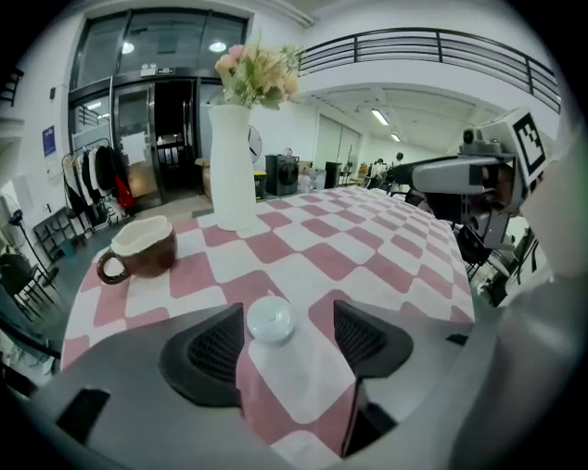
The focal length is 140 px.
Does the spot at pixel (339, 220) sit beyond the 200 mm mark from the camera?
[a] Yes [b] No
[a] Yes
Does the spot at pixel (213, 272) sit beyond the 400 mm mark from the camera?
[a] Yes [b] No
[b] No
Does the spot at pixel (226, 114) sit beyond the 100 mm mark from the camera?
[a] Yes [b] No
[a] Yes
